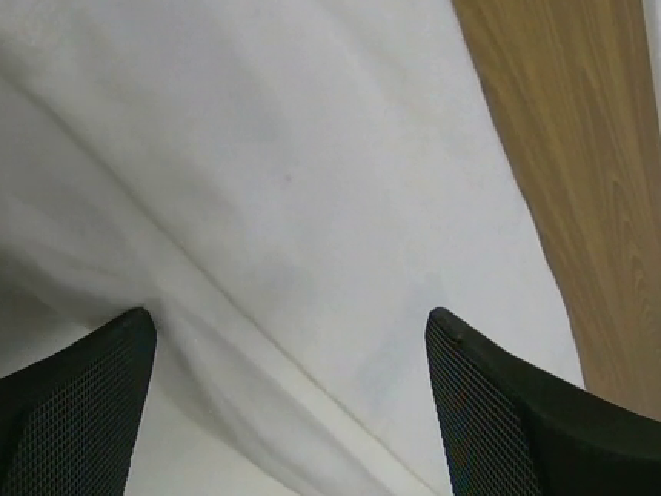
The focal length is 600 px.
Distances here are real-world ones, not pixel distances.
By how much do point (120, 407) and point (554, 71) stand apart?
0.846ft

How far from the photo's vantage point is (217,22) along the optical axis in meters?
0.154

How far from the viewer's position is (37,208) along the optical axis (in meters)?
0.137

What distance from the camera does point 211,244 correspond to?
0.173 metres

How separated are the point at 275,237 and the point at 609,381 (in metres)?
0.397

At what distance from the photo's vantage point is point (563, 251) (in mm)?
358

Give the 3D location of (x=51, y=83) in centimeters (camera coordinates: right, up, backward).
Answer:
(-6.2, 3.6, -13.0)

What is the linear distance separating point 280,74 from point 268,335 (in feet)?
0.272

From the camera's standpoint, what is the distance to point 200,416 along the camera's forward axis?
0.187 meters

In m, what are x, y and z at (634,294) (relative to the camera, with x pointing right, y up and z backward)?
(0.235, -0.036, -0.472)

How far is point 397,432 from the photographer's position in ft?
0.888

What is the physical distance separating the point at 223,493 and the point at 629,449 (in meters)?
0.166

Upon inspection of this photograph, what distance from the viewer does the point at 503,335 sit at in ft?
1.030

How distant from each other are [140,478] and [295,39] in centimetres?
13.8

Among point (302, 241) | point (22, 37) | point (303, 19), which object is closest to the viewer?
point (22, 37)

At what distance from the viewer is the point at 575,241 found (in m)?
0.367

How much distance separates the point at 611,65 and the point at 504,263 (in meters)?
0.137

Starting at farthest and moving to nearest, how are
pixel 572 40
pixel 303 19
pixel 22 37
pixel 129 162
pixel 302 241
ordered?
1. pixel 572 40
2. pixel 302 241
3. pixel 303 19
4. pixel 129 162
5. pixel 22 37

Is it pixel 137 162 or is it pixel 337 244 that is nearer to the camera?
pixel 137 162

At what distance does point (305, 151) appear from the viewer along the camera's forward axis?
7.39 inches

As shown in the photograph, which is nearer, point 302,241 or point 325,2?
point 325,2

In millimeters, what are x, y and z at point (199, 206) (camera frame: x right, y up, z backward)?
(-37, 12, -166)

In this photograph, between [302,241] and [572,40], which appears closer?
[302,241]
